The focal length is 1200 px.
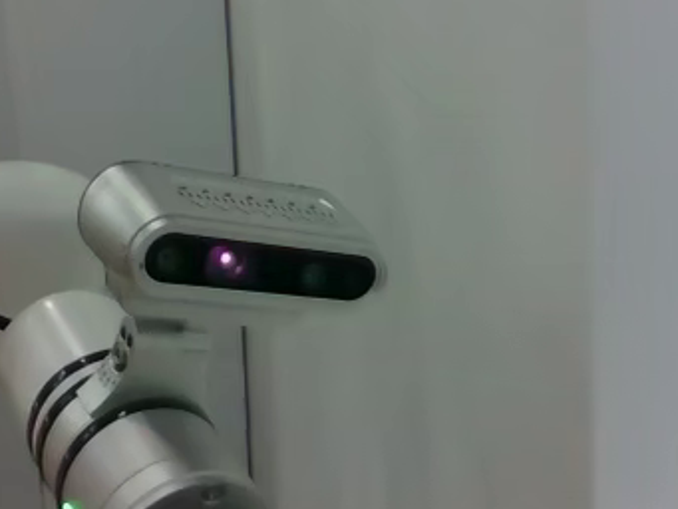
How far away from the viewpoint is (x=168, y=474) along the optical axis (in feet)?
1.153

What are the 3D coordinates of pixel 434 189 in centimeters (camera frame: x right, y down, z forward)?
(11.4, -7.7, 143.5)

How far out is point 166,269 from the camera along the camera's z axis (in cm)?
32.9

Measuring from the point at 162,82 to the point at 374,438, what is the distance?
2.465ft

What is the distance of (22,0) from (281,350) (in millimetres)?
707

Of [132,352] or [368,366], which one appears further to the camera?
[368,366]

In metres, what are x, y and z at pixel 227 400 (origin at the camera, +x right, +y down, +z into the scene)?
(-0.194, 0.255, 2.090)

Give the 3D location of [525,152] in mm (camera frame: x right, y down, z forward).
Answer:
(194, -106, 1254)

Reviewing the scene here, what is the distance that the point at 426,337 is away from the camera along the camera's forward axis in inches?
57.80

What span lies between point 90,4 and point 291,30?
0.384 m

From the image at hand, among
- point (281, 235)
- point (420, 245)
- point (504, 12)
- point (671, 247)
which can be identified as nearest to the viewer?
point (281, 235)

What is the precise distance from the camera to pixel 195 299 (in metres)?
0.340

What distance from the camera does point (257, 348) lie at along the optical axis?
2.039 metres

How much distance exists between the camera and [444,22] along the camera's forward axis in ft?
4.608

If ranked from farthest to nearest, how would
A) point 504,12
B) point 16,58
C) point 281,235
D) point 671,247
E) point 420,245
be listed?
point 16,58 → point 420,245 → point 504,12 → point 671,247 → point 281,235

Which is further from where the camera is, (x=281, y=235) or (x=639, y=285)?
(x=639, y=285)

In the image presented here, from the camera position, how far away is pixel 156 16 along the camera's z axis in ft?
6.584

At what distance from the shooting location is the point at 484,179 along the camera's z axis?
1332 millimetres

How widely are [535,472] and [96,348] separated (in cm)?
90.1

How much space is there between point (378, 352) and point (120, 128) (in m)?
0.678

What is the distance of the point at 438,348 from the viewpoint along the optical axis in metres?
1.442

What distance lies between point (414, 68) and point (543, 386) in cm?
45.3
